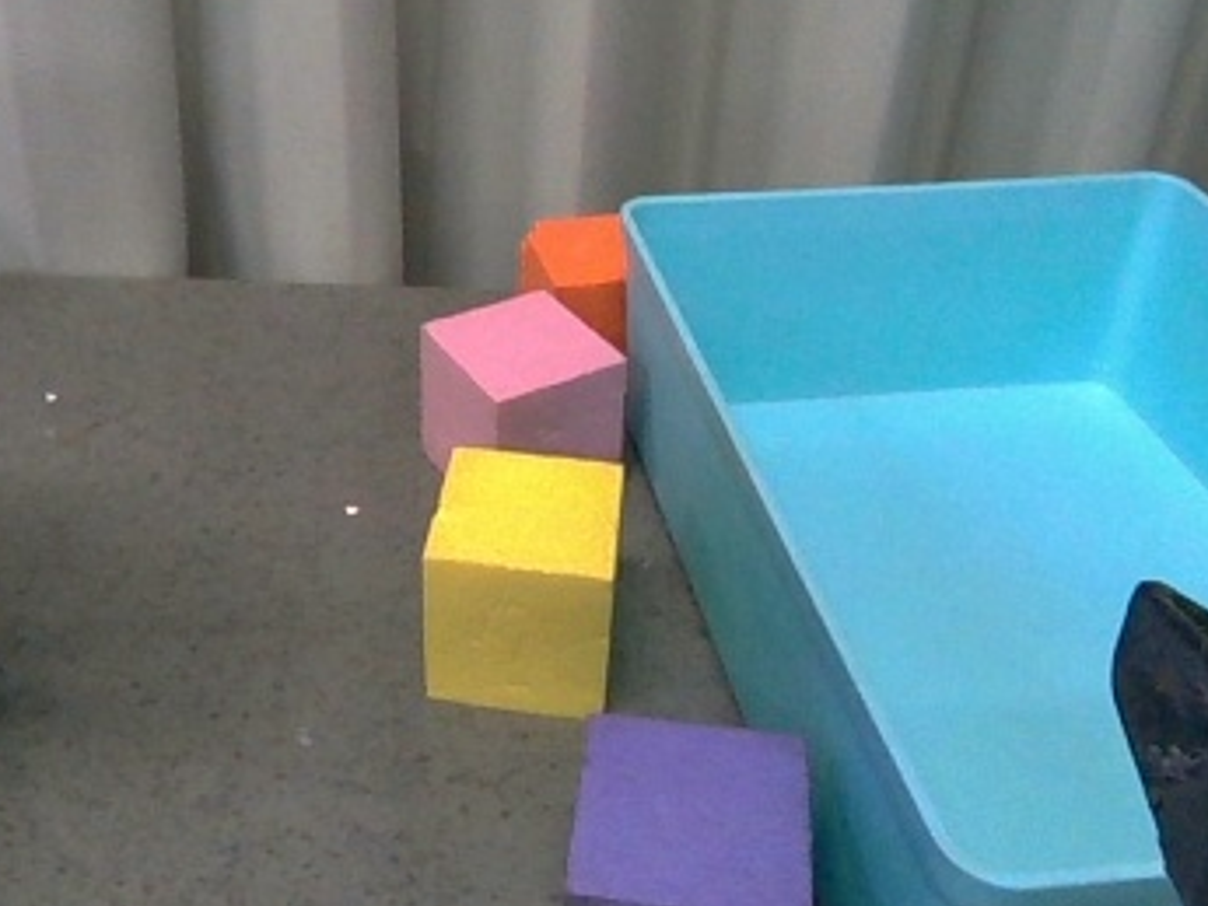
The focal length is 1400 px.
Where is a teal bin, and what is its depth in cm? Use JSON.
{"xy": [940, 414], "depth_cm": 60.3}
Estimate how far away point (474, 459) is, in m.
0.477
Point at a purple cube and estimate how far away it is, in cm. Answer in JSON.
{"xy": [691, 834], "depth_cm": 34.7}
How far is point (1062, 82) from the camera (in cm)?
67.9
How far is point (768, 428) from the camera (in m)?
0.596
